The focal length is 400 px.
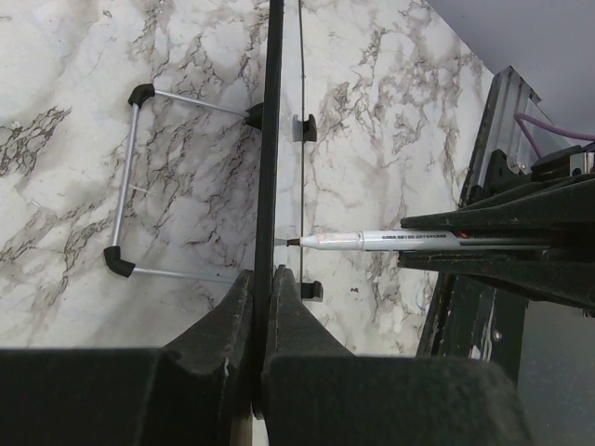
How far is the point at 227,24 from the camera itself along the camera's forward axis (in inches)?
16.03

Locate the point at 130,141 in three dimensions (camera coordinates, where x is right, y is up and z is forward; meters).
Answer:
(-0.131, 0.064, 0.312)

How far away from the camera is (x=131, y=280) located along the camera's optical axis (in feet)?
0.926

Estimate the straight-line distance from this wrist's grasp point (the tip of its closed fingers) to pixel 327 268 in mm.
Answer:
233

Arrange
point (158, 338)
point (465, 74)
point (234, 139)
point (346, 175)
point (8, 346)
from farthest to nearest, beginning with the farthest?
point (465, 74) > point (346, 175) > point (234, 139) > point (158, 338) > point (8, 346)

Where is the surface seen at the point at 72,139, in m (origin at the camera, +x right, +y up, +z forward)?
(-0.165, 0.061, 0.290)

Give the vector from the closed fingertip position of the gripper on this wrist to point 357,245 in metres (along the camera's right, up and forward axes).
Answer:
(0.040, 0.010, 0.039)

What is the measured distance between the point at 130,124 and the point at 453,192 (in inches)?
15.53

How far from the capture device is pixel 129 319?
273 mm

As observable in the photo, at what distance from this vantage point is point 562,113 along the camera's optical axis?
0.741 m

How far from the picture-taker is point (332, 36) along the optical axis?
0.493 meters

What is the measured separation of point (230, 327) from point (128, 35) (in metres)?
0.338

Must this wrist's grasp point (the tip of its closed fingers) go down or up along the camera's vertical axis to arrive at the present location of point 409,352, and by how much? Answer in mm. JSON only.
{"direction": "down", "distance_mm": 108}

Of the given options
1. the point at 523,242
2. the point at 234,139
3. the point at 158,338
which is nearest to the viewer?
the point at 523,242

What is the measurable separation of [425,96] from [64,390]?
0.595 m

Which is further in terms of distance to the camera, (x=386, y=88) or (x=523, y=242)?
(x=386, y=88)

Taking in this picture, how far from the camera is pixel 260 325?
0.305 ft

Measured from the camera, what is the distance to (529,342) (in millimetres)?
502

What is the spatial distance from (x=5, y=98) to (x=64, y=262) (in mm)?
125

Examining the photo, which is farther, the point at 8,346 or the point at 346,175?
the point at 346,175

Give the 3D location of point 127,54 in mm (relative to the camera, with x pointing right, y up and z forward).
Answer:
(-144, 143, 336)

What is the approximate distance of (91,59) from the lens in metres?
0.317

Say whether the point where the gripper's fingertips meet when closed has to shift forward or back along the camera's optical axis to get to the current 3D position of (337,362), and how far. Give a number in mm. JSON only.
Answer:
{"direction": "back", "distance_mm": 113}

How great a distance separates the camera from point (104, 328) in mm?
263

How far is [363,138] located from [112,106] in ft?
0.880

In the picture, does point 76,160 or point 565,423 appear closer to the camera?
point 76,160

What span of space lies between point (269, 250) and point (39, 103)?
0.851 feet
